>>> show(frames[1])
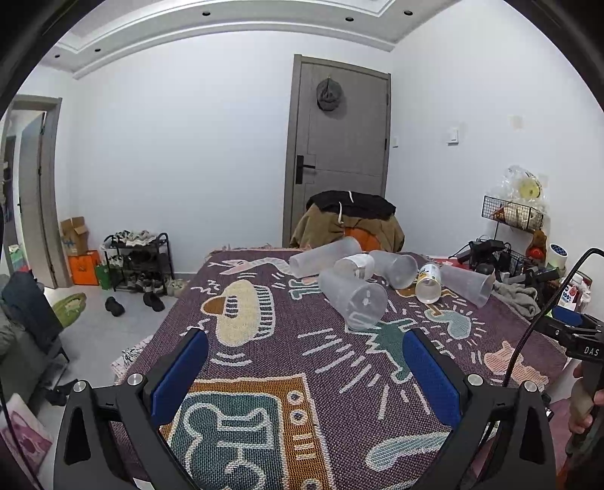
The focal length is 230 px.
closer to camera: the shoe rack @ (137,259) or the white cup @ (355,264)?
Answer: white cup
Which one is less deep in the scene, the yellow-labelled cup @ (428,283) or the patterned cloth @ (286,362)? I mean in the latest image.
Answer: patterned cloth
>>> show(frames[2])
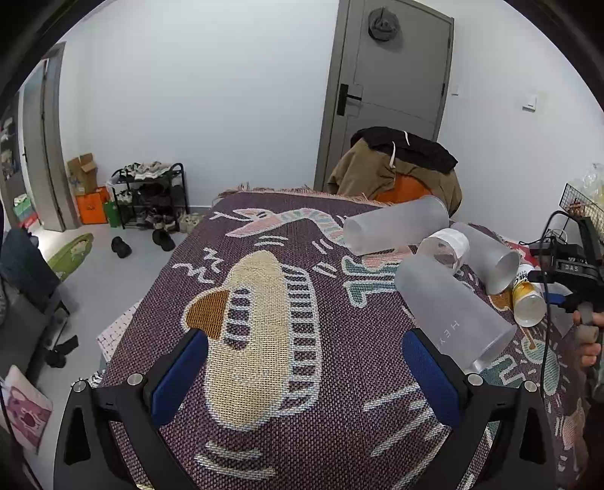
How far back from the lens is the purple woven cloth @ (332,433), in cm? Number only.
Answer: 14.2
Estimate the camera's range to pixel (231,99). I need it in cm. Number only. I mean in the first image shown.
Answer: 144.6
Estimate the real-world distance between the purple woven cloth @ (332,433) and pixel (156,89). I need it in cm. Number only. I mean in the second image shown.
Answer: 201.5
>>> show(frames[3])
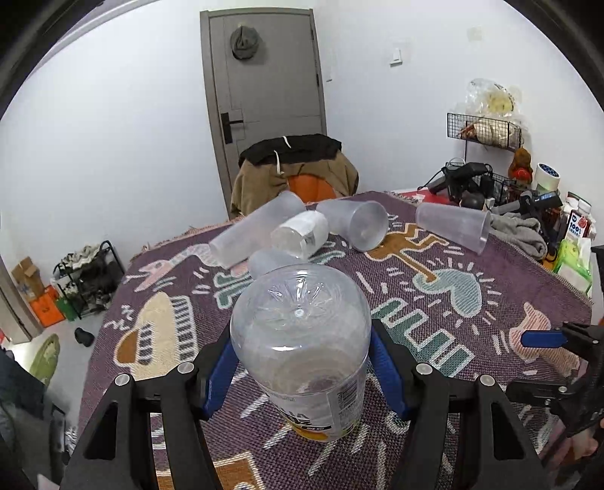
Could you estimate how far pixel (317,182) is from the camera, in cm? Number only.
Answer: 106.1
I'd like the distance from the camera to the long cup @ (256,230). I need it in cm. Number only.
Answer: 39.6
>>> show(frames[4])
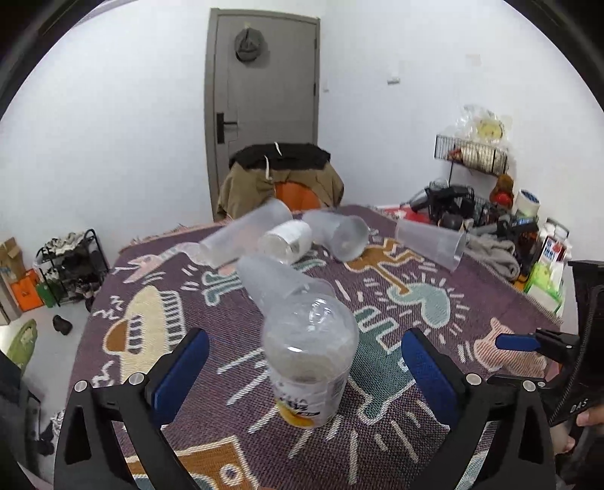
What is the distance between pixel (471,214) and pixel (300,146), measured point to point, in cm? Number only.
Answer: 84.7
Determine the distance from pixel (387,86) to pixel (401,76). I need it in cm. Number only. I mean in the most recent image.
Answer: 12.0
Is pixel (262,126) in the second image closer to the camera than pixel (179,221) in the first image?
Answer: yes
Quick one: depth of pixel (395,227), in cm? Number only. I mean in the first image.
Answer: 119.5
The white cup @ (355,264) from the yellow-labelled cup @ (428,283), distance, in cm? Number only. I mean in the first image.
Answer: 17.1
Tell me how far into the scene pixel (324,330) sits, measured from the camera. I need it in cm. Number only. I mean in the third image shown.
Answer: 7.8
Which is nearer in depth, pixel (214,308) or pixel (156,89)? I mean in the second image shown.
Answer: pixel (214,308)
